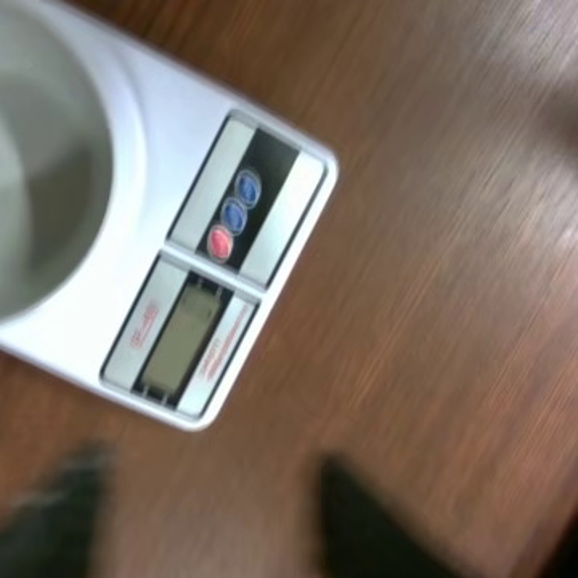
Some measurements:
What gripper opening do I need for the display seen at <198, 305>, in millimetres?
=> Maybe 20mm.
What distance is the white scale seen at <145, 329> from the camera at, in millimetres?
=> 249mm.
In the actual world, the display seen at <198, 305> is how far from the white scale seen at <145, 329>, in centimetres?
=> My estimate is 2.8cm.
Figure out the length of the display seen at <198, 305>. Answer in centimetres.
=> About 5.3cm, I think.
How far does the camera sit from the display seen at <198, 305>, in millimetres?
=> The depth is 252mm.
